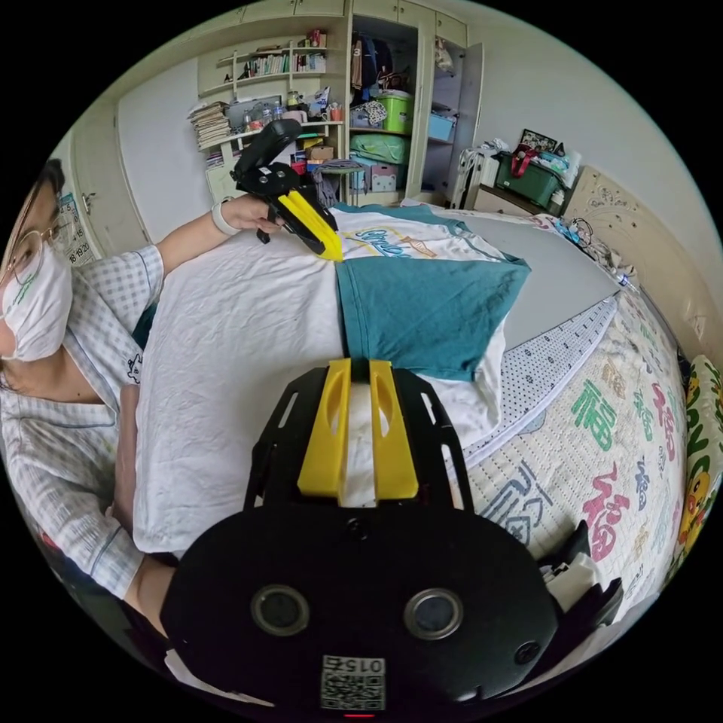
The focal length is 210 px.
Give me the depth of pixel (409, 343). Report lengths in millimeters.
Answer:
262 millimeters
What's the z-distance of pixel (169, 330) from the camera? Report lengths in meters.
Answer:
0.276 meters
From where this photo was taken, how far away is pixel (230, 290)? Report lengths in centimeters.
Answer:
33.0 centimeters
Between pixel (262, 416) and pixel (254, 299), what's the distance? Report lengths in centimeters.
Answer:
20.5 centimeters
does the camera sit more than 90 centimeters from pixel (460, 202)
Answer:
Yes
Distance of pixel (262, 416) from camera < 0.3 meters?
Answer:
Yes
